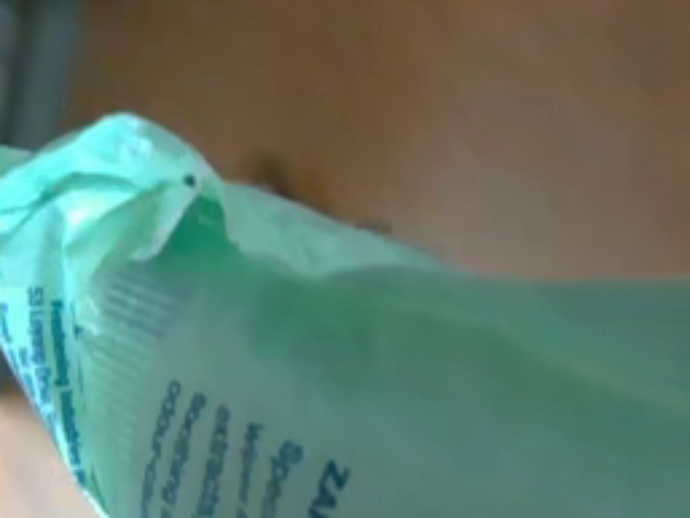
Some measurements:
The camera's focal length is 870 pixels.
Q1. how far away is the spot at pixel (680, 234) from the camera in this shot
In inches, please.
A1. roughly 10.2 inches

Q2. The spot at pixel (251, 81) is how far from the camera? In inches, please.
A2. roughly 16.0 inches

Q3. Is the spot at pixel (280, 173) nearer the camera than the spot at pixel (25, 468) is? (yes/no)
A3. yes

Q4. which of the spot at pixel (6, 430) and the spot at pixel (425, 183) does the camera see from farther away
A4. the spot at pixel (6, 430)

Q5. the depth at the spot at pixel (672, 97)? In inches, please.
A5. roughly 10.4 inches

